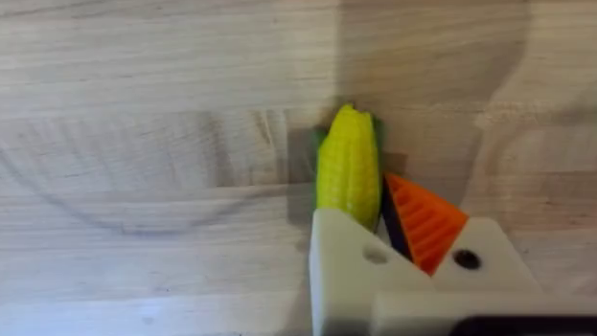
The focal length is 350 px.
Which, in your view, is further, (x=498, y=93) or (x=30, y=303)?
(x=30, y=303)

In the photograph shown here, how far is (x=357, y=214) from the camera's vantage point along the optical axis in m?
0.18

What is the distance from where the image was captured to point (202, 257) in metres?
0.23

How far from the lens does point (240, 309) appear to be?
0.839 ft

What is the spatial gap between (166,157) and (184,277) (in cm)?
9.3

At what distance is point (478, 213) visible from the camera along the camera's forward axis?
21.9cm

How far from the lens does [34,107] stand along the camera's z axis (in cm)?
17.2

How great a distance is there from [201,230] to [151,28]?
11.7cm

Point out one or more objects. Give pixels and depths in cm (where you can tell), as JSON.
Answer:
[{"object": "yellow cob", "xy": [348, 173], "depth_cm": 18.3}, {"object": "holder", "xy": [349, 272]}]

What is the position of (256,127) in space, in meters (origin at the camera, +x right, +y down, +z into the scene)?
(-0.022, -0.021, 0.182)

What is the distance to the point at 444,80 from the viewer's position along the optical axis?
17.4 cm

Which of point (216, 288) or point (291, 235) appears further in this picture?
point (216, 288)

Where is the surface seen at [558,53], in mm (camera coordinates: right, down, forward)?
(125, -56, 169)

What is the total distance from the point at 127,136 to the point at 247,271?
11.6 centimetres

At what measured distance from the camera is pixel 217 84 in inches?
6.68

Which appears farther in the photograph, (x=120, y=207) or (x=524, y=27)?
(x=120, y=207)

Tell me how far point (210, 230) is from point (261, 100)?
9.1 centimetres

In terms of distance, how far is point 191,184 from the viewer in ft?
0.65
